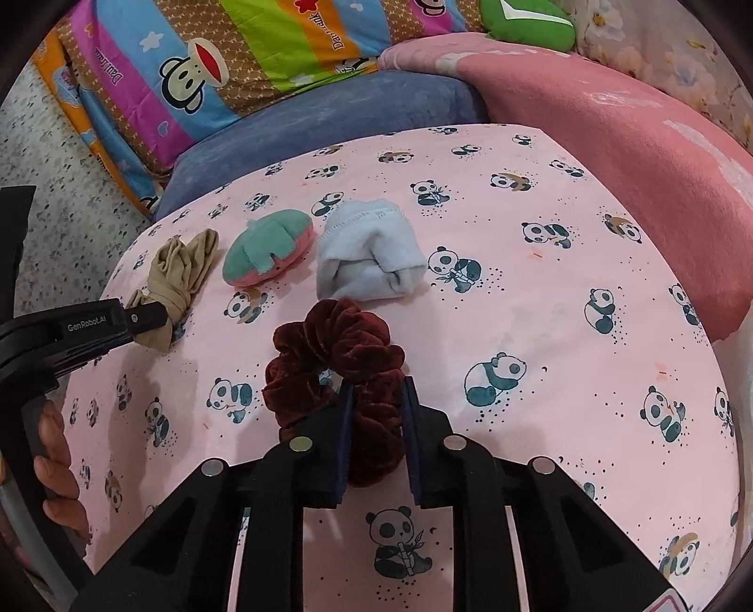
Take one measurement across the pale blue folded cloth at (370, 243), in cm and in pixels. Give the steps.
Actual span ≈ 5.6 cm
Edge pixels: (370, 200), (371, 300)
Span in the image = sqrt((371 - 370)^2 + (300 - 200)^2) = 100 px
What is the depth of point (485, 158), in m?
0.24
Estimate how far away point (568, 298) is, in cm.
14.2
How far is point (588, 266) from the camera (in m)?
0.15
